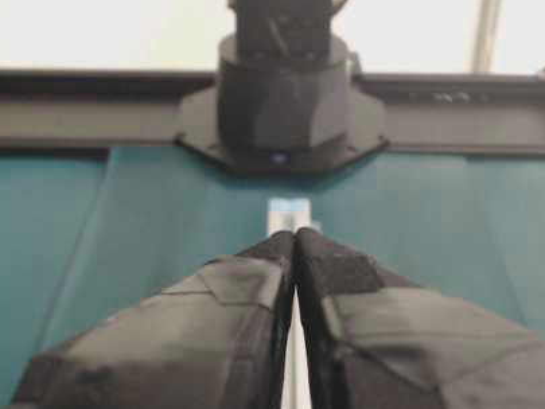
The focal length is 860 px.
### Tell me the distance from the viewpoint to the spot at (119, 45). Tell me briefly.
Roughly 163.6 cm.

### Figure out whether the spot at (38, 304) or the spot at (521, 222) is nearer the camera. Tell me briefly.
It looks like the spot at (38, 304) is nearer.

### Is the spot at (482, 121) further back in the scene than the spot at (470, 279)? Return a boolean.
true

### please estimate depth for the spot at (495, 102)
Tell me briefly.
Around 80.1 cm.

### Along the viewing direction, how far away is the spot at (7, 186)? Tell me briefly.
Looks like 64.8 cm.

